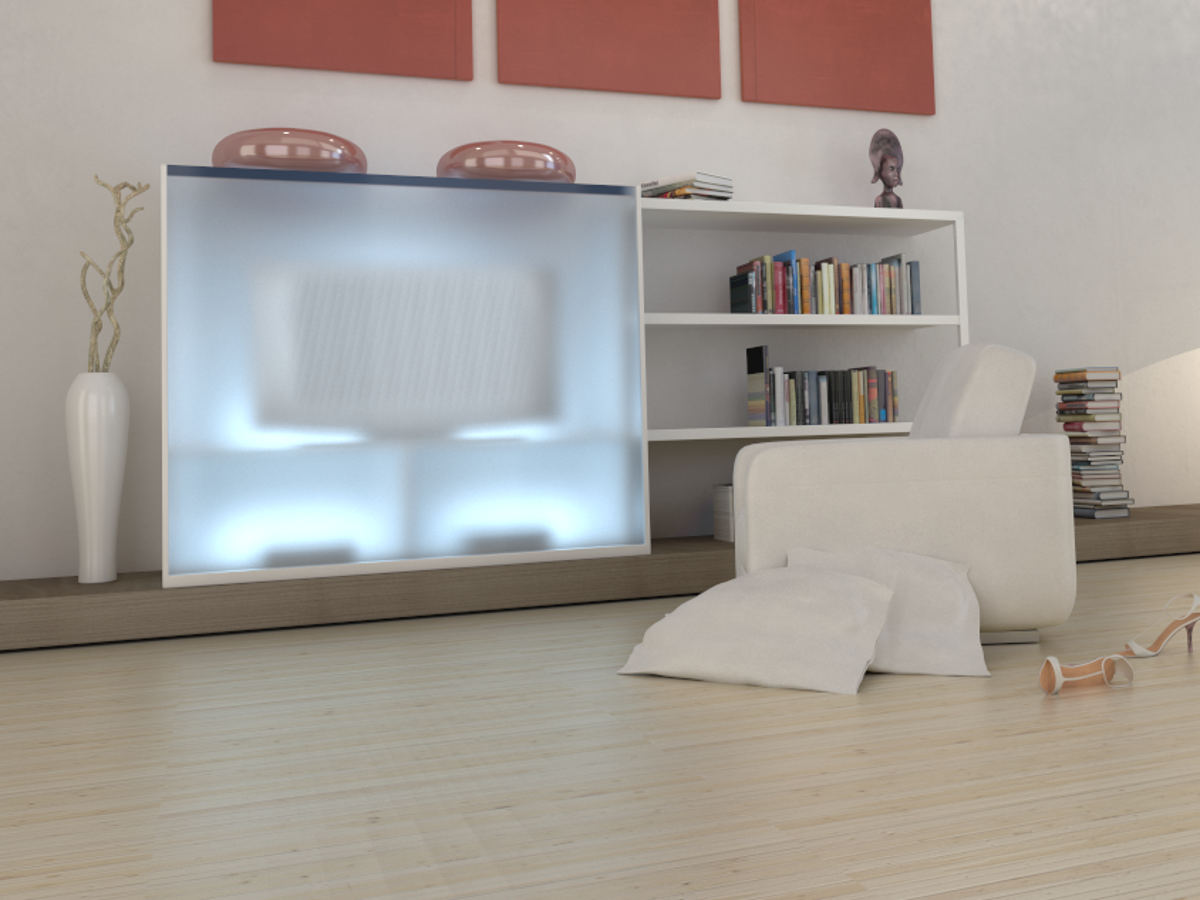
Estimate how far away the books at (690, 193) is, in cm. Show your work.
Edges: (648, 194), (732, 196)
True span ≈ 35.7 cm
Apparent span = √((732 − 648)² + (196 − 194)²) = 84 px
Focal length ≈ 1260 px
Distance = focal length × true span ÷ apparent span = 1260 × 35.7 ÷ 84 = 535.5 cm
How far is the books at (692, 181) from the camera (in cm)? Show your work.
Edges: (640, 184), (732, 181)
True span ≈ 38.9 cm
Apparent span = √((732 − 640)² + (184 − 181)²) = 92 px
Distance = focal length × true span ÷ apparent span = 1260 × 38.9 ÷ 92 = 532.8 cm
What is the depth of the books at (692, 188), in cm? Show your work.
Edges: (640, 187), (732, 189)
True span ≈ 39.1 cm
Apparent span = √((732 − 640)² + (189 − 187)²) = 92 px
Distance = focal length × true span ÷ apparent span = 1260 × 39.1 ÷ 92 = 535.5 cm
